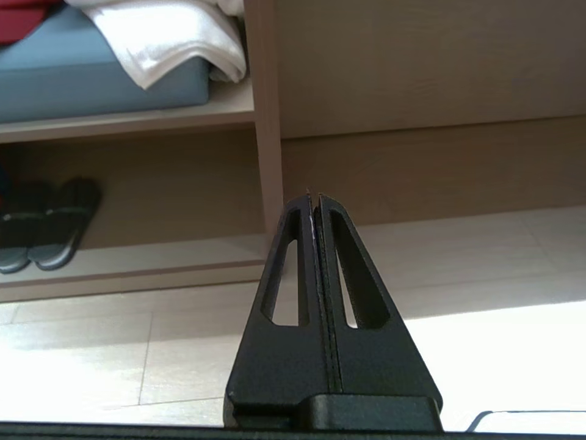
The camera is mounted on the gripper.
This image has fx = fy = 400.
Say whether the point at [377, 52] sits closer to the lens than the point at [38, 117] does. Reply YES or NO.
NO.

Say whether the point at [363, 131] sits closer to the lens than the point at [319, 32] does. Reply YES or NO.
NO.

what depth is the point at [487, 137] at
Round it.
About 48 in.

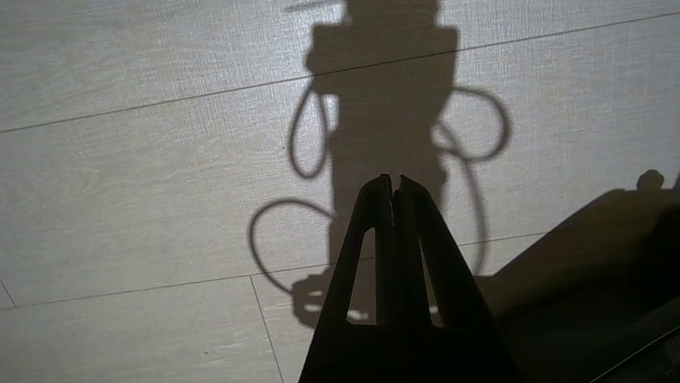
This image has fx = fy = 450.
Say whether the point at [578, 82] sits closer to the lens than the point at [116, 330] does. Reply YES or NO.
YES.

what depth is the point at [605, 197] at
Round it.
About 18 in.

